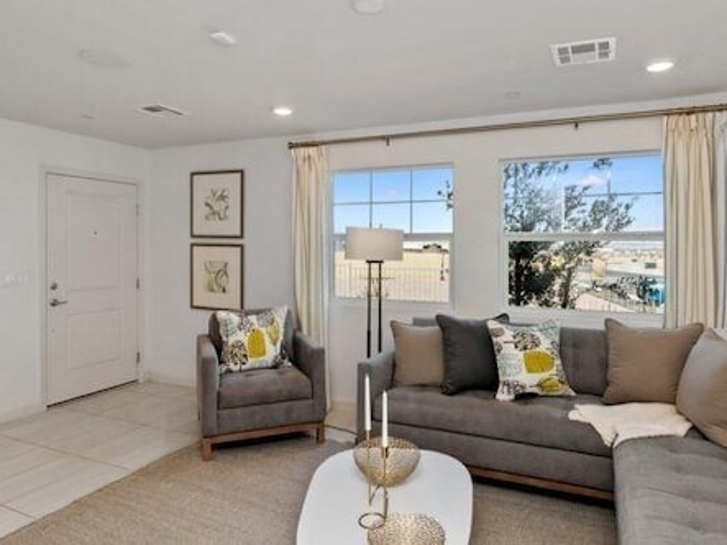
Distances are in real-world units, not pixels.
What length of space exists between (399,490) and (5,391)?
3.58 m

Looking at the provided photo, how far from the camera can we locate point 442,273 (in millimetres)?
4136

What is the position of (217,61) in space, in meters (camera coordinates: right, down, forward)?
(-0.78, -1.14, 2.85)

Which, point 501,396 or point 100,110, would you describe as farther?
point 100,110

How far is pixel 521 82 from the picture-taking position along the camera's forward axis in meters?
3.11

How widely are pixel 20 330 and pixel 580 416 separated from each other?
13.8 feet

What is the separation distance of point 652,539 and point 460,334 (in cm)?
169

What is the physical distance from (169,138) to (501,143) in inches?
117

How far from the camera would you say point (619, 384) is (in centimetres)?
284

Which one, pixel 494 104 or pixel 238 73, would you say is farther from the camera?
pixel 494 104

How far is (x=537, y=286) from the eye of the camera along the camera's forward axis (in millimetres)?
3855

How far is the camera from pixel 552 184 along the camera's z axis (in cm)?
380

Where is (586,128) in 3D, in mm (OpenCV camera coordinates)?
(1563, -1004, 3576)

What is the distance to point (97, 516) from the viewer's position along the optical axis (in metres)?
2.69

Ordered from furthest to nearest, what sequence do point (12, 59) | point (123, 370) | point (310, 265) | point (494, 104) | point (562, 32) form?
point (123, 370) → point (310, 265) → point (494, 104) → point (12, 59) → point (562, 32)

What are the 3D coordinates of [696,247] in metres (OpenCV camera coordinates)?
(2.12, -0.16, 3.22)

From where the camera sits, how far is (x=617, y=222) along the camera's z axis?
3.61m

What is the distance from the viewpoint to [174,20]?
236cm

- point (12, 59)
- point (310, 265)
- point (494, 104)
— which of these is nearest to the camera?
point (12, 59)

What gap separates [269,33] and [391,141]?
1.86 metres

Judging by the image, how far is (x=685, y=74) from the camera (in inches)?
115

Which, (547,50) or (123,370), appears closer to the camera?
(547,50)

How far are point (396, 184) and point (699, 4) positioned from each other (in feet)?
8.22
